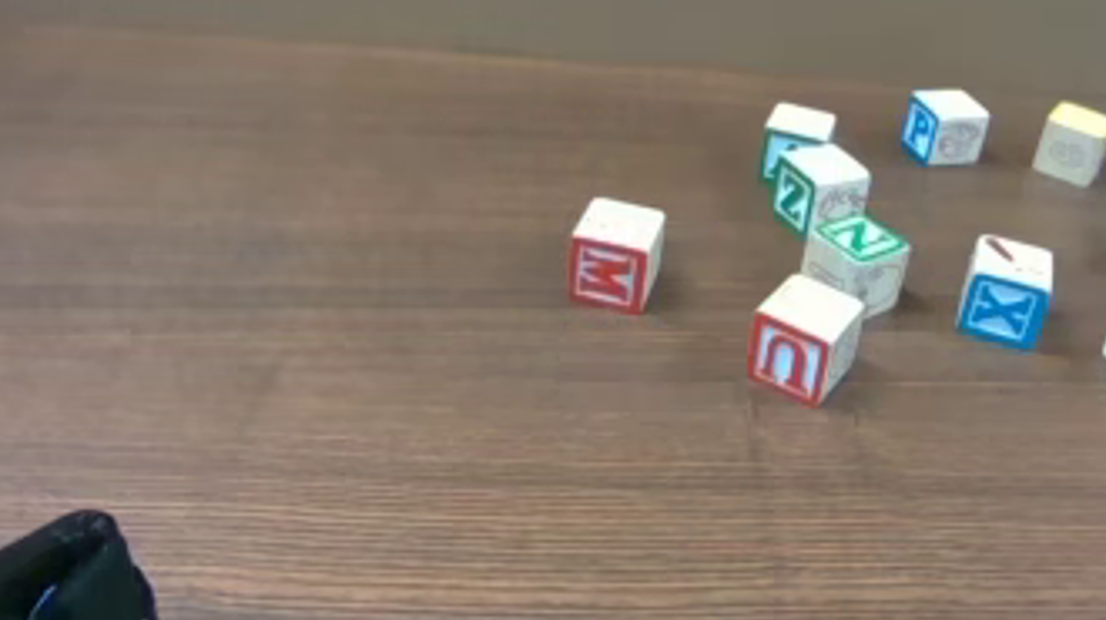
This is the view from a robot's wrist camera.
- the blue-printed cube at 1007,303_width: 32 mm
- sensor-to-blue-printed cube at 1007,303 distance: 421 mm
